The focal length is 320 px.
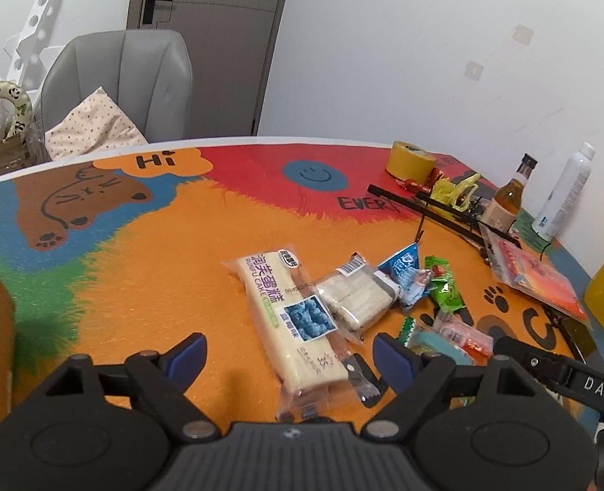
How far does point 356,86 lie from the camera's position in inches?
44.99

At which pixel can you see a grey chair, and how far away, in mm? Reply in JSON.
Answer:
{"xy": [126, 82], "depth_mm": 753}

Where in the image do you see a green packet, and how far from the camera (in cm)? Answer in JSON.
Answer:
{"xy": [444, 287], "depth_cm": 27.6}

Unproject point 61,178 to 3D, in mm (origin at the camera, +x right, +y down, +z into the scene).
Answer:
(-306, -92, 310)

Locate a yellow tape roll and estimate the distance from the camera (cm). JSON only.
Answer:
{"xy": [411, 160], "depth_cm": 48.4}

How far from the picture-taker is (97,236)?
25.3cm

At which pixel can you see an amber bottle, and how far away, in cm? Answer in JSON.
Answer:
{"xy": [510, 196], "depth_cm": 41.5}

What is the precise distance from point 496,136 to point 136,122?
1038mm

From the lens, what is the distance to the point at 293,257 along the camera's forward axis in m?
0.24

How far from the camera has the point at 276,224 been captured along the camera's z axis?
327mm

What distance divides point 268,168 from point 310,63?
124.6 centimetres

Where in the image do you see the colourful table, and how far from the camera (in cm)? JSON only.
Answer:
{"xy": [147, 255], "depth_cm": 25.1}

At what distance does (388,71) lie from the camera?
987 millimetres

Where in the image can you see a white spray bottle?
(564,192)

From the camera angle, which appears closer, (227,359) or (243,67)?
(227,359)

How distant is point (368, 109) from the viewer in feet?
3.67

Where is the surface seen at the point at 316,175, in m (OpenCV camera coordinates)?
(0.022, -0.100, 0.441)

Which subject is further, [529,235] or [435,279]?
[529,235]

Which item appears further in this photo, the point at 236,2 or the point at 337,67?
the point at 236,2

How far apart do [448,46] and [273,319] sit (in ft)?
3.24

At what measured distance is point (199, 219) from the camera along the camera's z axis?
1.001 feet

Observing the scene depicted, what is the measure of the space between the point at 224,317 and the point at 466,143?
859mm

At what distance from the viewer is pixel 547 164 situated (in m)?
0.59
